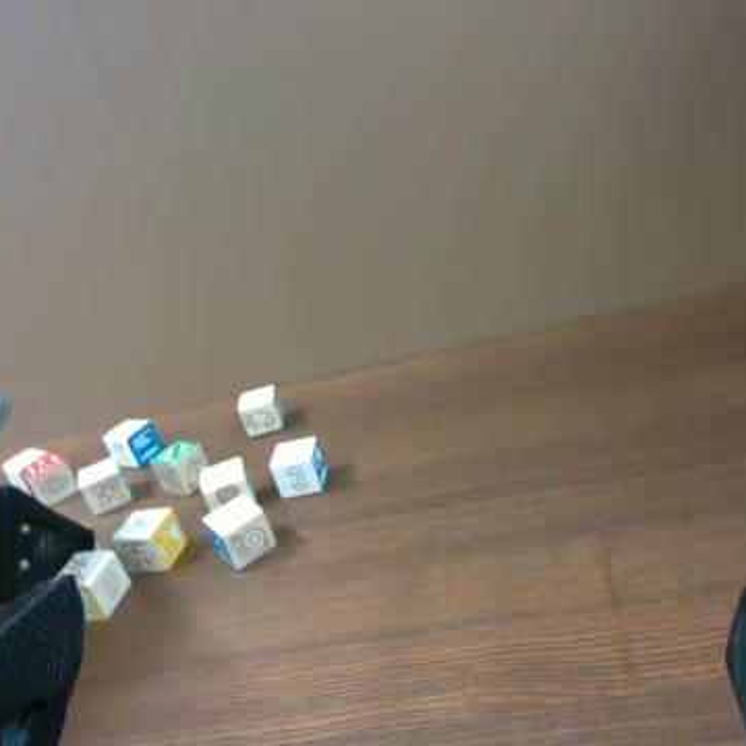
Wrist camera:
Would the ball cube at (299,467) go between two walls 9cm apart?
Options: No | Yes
Yes
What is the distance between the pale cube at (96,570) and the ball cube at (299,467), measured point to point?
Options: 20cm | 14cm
14cm
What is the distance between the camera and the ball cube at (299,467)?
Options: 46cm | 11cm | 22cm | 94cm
46cm
